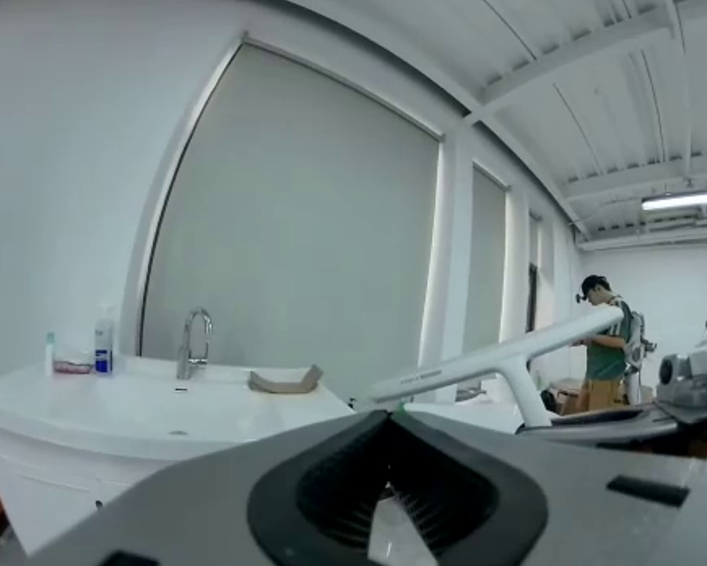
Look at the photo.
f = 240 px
What's the straight distance from point [454, 254] over to point [503, 262], in metres? Reply in plain English. Answer: The segment joining point [454, 254] and point [503, 262] has a length of 1.00 meters.
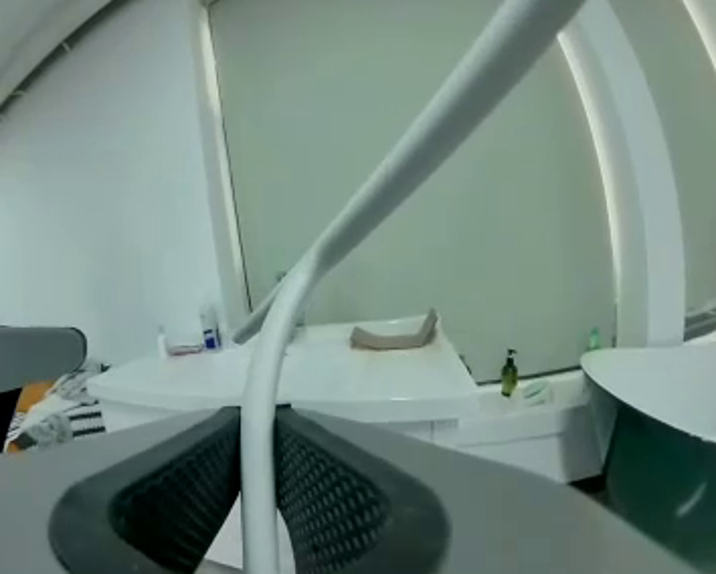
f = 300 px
What's the straight distance from point [63, 227] over to point [193, 148], in metres? Reply in plain English. Answer: The segment joining point [63, 227] and point [193, 148] has a length of 0.98 meters.
